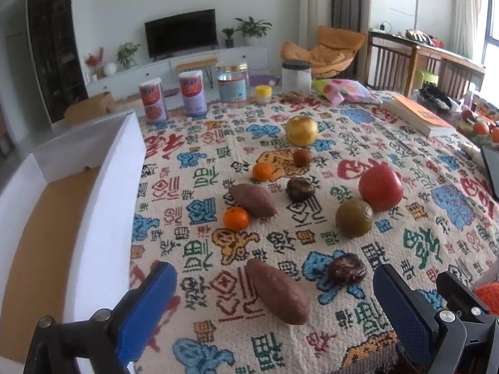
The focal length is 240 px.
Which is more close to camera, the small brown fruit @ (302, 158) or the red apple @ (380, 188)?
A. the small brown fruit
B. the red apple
B
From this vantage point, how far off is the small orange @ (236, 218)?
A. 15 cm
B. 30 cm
B
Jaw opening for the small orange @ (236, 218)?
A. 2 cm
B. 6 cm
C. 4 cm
C
